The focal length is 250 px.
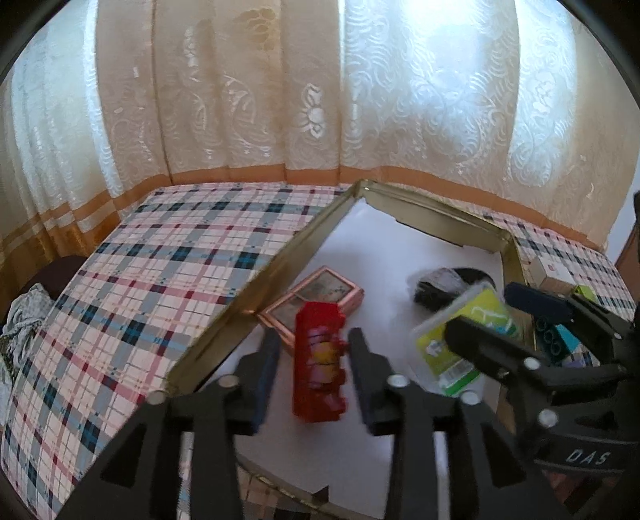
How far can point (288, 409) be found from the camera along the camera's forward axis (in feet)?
0.435

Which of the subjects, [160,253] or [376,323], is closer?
[376,323]

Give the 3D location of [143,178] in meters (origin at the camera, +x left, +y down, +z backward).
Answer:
(0.330, -0.186, -0.366)

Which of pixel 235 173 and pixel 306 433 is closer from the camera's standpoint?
pixel 306 433

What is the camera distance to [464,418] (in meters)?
0.054

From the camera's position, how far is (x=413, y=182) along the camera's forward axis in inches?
14.13

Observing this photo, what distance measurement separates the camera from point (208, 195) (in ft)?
1.165

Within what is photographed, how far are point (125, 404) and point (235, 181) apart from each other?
1.185 ft

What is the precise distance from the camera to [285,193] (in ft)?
1.144

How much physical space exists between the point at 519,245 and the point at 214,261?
0.429 m

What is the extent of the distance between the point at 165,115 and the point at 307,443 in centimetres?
46.5

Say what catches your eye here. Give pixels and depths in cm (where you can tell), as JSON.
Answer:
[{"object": "gold-rimmed tray", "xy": [256, 288], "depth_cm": 15.7}, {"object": "red toy brick", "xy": [318, 368]}]

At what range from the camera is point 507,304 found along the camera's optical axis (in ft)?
0.445

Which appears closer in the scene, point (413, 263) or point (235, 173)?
point (413, 263)

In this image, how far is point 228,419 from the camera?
0.062 meters

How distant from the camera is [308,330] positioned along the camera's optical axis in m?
0.119

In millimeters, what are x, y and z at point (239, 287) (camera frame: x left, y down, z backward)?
(68, 12, -217)

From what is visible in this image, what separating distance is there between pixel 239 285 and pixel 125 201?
384 mm
